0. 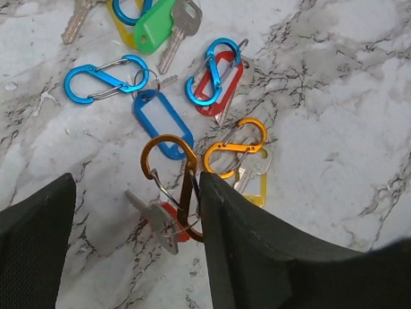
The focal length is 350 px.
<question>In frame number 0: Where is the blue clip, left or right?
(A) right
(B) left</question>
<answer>(B)</answer>
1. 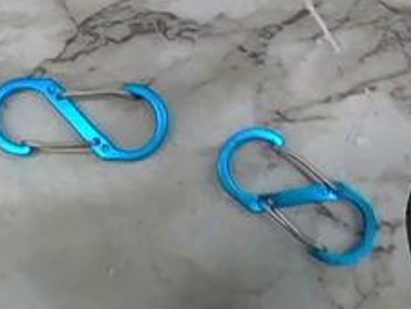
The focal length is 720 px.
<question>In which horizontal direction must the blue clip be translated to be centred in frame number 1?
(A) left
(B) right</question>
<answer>(A)</answer>
